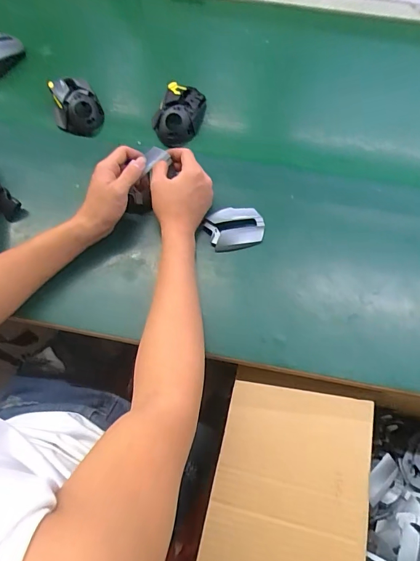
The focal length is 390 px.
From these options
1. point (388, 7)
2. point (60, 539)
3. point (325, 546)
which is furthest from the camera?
point (388, 7)

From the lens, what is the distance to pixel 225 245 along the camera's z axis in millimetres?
535

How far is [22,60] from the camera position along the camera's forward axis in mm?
654

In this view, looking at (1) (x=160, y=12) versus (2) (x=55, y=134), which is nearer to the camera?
(2) (x=55, y=134)

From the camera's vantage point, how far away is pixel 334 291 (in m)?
0.522

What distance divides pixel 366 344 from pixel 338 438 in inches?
4.76

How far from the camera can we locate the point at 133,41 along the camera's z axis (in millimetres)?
809

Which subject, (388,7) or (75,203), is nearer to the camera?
(75,203)

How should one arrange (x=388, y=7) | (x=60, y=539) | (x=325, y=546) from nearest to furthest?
(x=60, y=539) → (x=325, y=546) → (x=388, y=7)

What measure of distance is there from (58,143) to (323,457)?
1.884 ft

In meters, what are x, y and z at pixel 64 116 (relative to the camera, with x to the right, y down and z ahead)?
(-0.229, -0.258, 0.611)

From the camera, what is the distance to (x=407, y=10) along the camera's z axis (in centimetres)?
71.4

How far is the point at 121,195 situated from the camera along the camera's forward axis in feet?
1.611

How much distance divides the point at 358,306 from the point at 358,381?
99 millimetres

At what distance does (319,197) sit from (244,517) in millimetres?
429

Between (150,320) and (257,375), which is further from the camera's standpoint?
(257,375)

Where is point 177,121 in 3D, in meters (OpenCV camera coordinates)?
(-0.050, -0.246, 0.603)

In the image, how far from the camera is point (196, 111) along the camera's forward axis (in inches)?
23.75

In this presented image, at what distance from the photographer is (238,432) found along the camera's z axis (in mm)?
481

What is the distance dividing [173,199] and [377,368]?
333mm

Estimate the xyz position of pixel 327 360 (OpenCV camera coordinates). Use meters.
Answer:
(0.147, 0.101, 0.487)

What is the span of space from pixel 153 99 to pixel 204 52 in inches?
5.78

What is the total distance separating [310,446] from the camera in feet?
1.547
